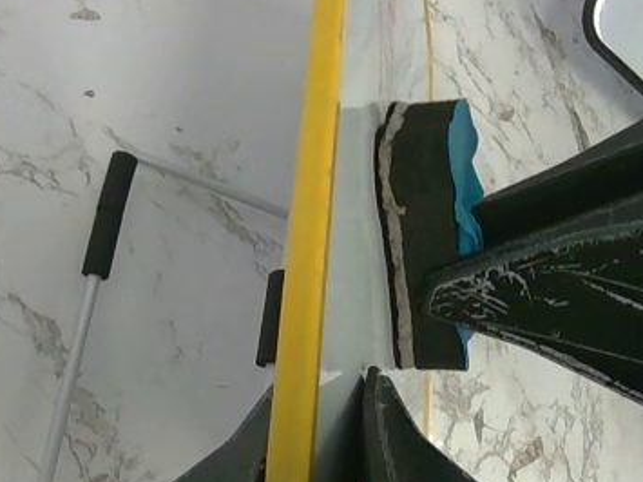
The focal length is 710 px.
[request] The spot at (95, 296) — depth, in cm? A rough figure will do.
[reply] Around 28 centimetres.
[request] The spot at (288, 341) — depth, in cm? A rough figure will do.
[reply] Around 10 centimetres.
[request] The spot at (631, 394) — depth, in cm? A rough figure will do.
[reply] Around 18 centimetres.
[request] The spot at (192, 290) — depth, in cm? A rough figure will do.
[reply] Around 30 centimetres.
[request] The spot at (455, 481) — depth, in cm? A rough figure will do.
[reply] Around 9 centimetres.
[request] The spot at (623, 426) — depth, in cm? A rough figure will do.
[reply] Around 39 centimetres.
